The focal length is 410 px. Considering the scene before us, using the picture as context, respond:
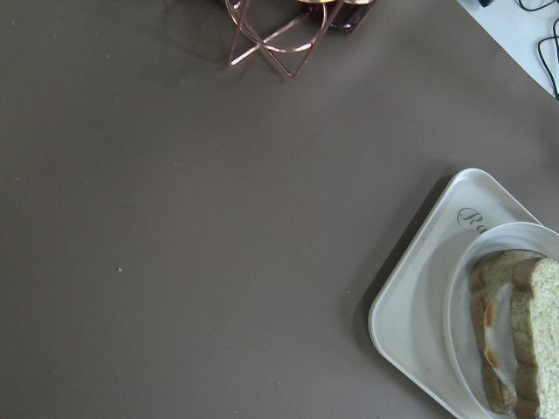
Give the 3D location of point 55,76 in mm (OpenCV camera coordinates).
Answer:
(-207, -125, 374)

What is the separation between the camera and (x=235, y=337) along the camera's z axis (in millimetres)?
340

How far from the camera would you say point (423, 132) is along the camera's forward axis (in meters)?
0.440

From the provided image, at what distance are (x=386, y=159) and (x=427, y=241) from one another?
9.3cm

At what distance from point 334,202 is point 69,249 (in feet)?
0.780

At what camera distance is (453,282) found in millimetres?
380

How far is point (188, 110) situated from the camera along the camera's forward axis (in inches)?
15.40

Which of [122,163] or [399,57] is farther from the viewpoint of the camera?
[399,57]

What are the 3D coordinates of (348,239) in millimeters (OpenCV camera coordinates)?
(66, 26, 386)

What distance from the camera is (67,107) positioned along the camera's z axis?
0.368 meters

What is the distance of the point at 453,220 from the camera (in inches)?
16.34

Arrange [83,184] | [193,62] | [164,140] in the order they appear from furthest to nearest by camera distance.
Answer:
[193,62]
[164,140]
[83,184]

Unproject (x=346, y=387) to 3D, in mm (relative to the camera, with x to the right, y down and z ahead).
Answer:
(57, 149, 346)

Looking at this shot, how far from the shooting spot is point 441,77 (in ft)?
1.535

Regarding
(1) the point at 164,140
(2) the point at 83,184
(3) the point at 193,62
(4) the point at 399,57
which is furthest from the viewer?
(4) the point at 399,57

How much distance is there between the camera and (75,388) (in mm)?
306

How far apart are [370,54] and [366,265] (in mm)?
239

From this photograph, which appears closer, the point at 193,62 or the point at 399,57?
the point at 193,62

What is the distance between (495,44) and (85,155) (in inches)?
19.31

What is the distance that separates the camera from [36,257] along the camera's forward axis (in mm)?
327

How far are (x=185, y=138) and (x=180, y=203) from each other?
2.55 inches

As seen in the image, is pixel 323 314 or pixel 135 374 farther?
pixel 323 314

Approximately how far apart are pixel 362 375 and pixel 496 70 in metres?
0.391
